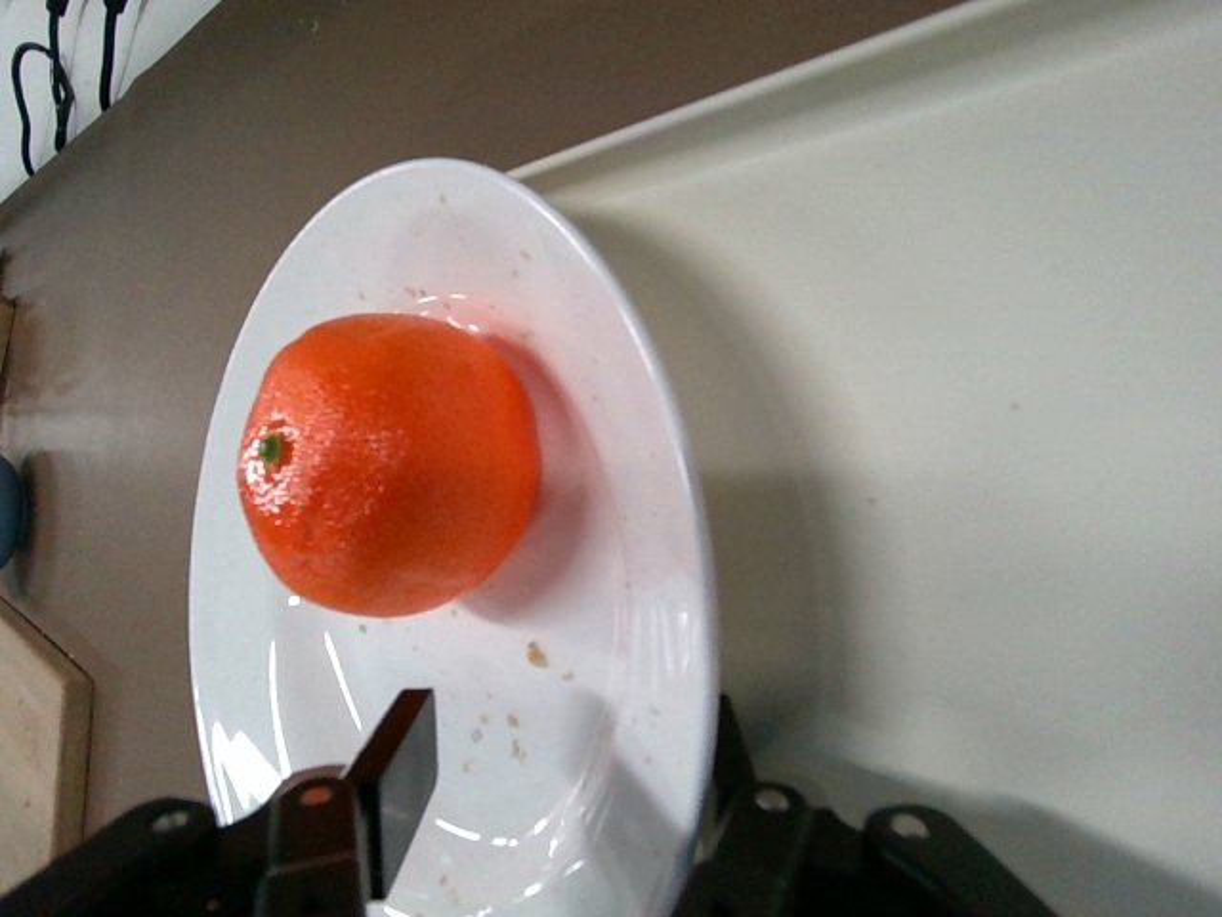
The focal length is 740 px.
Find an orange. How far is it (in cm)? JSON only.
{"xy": [388, 459], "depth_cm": 15.5}
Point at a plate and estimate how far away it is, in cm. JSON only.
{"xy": [569, 673], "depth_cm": 18.4}
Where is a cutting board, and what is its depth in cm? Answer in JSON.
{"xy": [44, 688], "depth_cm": 49.6}
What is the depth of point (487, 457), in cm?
16.7
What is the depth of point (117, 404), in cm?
46.4
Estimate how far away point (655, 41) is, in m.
0.184
